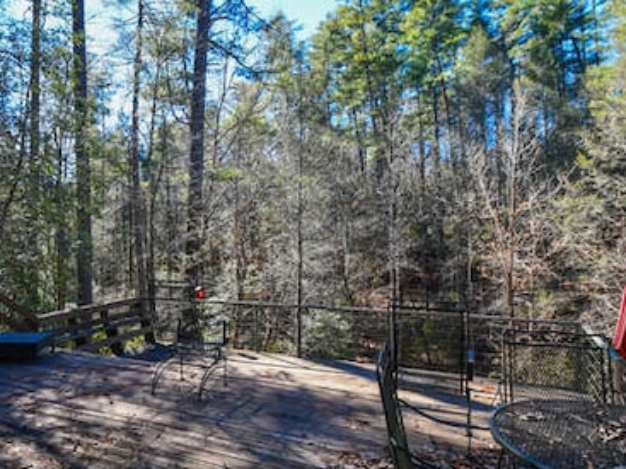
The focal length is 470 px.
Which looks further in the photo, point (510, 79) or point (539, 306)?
point (510, 79)

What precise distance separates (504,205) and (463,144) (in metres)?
5.23

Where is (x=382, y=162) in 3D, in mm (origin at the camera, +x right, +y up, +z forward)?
(2253, 2456, 16335)

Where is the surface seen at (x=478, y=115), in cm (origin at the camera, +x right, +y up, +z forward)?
(636, 476, 1952)

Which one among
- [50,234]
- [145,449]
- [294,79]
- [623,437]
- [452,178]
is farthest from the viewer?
[452,178]

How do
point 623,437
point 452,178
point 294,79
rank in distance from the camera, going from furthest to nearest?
point 452,178, point 294,79, point 623,437

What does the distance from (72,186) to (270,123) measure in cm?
566

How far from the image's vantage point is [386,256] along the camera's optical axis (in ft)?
49.5

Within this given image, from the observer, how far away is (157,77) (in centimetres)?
1104

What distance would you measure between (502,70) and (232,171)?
1307 cm

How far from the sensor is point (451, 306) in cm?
1624

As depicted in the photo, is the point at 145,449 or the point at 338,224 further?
the point at 338,224

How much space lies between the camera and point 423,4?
17.2 m

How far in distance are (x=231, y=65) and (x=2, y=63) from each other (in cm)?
446

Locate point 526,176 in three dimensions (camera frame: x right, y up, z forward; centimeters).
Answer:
(528, 150, 1274)

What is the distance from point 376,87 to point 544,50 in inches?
252

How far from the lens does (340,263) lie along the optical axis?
573 inches

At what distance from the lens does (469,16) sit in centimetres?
1850

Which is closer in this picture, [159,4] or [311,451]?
[311,451]

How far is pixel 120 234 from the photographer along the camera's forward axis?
14.6 m

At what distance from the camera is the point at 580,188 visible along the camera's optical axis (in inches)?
504

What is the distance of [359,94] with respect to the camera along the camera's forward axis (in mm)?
17593

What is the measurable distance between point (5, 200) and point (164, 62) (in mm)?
4894
